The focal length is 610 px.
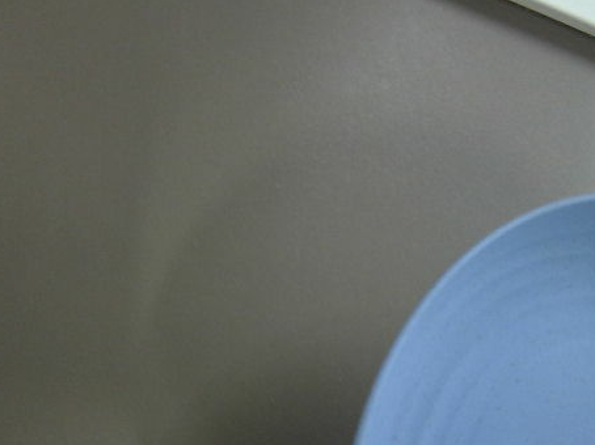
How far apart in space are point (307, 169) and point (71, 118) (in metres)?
0.096

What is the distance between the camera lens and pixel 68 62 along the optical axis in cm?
23.8

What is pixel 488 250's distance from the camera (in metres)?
0.187

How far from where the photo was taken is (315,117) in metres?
0.269

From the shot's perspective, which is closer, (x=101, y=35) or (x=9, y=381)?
(x=9, y=381)

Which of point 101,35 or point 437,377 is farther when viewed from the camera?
point 101,35

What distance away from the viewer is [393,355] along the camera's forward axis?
17.5cm

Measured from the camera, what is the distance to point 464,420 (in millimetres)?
187

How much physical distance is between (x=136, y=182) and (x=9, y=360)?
7.9 cm

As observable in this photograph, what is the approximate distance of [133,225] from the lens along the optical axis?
23.3cm

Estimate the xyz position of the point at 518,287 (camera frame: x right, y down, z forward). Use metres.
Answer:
(0.071, 0.021, 0.194)

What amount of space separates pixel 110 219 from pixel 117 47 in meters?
0.070

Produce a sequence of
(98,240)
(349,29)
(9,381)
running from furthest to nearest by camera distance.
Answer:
(349,29), (98,240), (9,381)

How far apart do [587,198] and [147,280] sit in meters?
0.156

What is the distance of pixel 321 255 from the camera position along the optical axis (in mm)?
256

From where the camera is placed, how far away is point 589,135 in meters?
0.322

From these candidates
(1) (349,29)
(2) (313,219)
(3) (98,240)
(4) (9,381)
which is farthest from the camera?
(1) (349,29)

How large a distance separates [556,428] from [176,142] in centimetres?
17.3

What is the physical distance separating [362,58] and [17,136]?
0.151 m

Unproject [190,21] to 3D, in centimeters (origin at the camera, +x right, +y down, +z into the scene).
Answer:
(-4.4, -8.4, 25.9)

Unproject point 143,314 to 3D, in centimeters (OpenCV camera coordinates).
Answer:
(-5.8, 3.5, 22.7)

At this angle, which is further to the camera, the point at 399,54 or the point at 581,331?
the point at 399,54

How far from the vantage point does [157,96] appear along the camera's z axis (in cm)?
24.7
